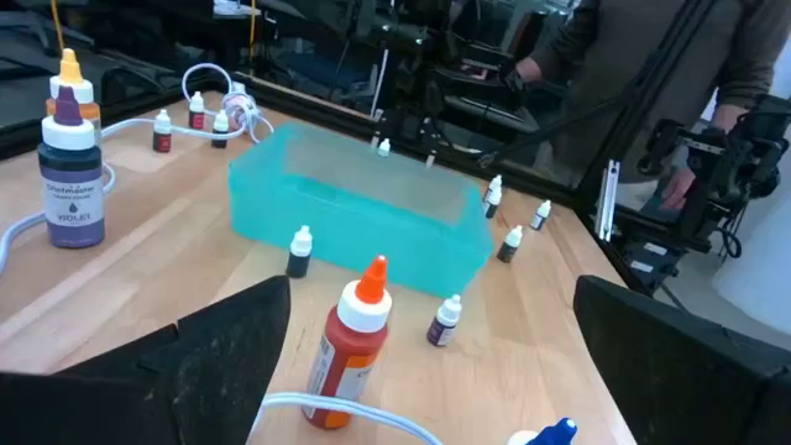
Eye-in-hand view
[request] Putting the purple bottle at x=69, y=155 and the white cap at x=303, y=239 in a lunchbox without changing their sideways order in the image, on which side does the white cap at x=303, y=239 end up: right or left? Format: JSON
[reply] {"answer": "right"}
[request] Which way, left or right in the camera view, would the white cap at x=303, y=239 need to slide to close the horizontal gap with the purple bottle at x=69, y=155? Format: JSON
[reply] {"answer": "left"}
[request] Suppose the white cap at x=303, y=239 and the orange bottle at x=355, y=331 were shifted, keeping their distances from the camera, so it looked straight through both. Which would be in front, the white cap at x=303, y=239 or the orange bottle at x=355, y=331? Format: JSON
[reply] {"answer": "the orange bottle"}
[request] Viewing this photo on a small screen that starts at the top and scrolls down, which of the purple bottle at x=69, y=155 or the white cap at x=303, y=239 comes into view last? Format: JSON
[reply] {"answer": "the white cap"}
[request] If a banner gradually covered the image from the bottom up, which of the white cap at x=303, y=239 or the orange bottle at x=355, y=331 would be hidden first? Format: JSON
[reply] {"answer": "the orange bottle"}
